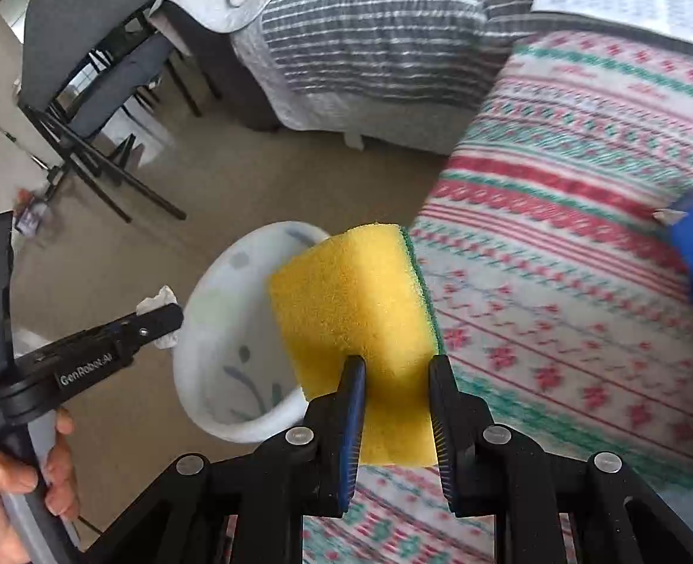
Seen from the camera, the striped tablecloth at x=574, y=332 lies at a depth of 0.167 meters.
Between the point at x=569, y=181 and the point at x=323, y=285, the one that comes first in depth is the point at x=323, y=285.
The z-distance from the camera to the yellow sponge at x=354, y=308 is 0.116 meters.
